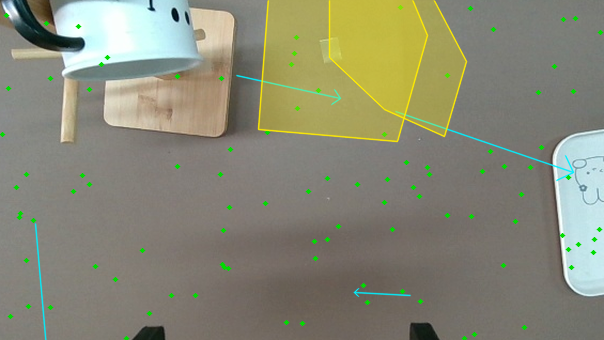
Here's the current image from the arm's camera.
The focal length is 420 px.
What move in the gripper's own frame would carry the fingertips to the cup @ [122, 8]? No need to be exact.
Left by 110 mm / up by 159 mm / forward by 105 mm.
